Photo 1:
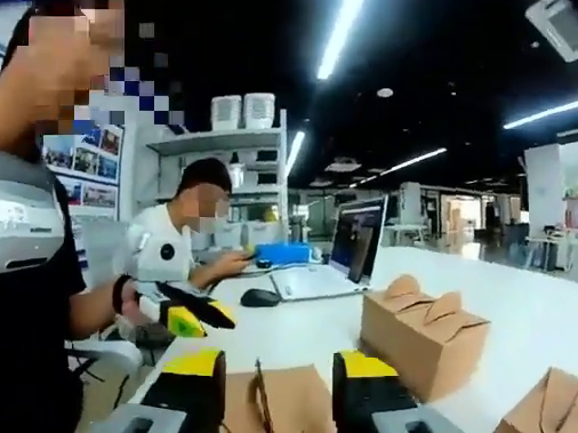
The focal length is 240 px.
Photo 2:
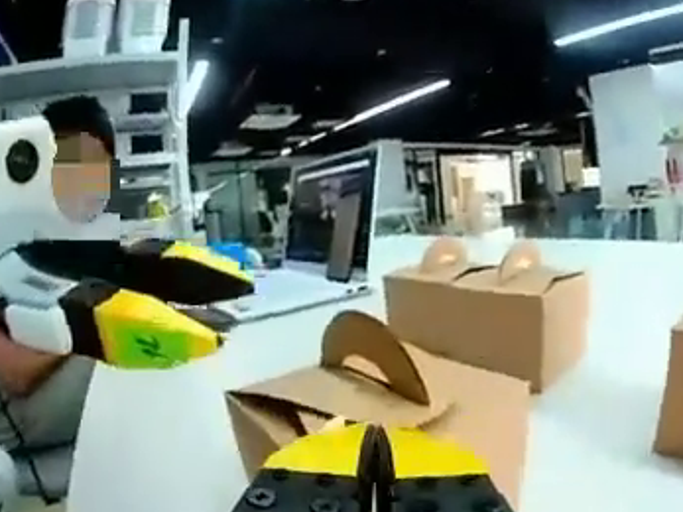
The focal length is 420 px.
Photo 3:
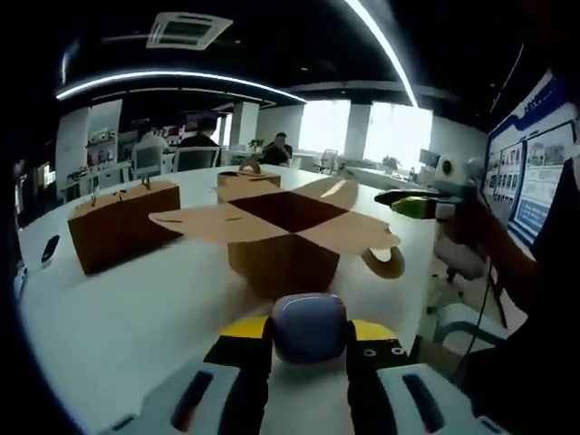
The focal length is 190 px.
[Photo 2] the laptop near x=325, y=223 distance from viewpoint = 33in
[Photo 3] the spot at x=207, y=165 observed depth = 60in
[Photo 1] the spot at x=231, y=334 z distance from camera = 16in
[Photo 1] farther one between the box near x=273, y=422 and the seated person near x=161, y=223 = The seated person
